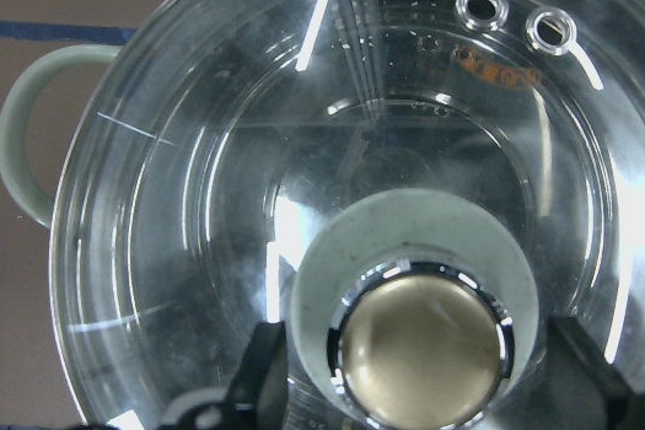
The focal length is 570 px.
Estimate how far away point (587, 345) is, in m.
0.133
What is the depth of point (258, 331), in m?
0.143
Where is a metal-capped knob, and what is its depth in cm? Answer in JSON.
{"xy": [422, 347], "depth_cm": 13.1}
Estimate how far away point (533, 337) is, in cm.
15.5
